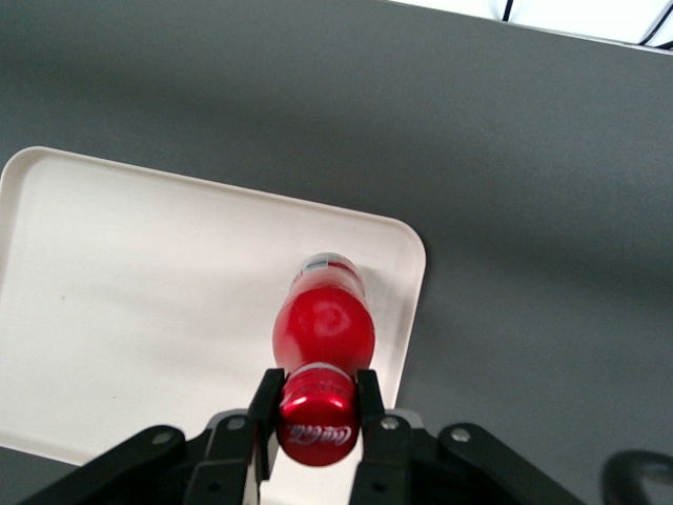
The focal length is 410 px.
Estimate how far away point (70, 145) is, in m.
0.364
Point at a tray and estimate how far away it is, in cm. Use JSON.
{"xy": [145, 278], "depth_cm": 35.9}
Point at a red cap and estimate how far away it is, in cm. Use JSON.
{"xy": [319, 426], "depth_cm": 12.1}
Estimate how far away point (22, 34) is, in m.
0.366
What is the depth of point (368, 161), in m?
0.352
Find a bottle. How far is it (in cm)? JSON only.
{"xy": [323, 328], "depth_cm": 17.0}
